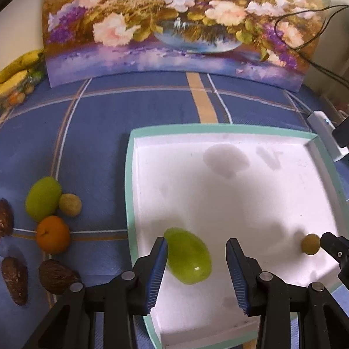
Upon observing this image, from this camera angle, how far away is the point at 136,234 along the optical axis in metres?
0.160

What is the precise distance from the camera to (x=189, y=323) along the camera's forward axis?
0.124 metres

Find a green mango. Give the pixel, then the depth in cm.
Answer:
[187, 259], 11.4 cm

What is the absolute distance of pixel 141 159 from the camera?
0.203 meters

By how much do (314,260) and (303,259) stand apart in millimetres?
22

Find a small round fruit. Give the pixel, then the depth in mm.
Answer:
(69,204), 158 mm

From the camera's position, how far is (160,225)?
0.170 m

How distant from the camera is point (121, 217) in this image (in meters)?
0.173

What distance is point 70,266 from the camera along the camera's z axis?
14.3 centimetres

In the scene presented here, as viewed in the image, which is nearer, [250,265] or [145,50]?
[250,265]

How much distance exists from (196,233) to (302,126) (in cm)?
30.5

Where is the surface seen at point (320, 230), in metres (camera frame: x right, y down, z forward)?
(0.200, 0.072, 0.176)

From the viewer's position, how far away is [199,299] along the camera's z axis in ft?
0.449

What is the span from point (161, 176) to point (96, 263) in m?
0.115

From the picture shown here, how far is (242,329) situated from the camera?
0.385 feet

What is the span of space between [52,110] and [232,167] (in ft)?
0.997

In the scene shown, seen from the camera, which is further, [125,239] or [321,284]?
[125,239]

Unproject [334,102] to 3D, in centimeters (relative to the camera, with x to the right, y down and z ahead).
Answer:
(51.1, -26.2, 37.5)

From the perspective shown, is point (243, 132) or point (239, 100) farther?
point (239, 100)
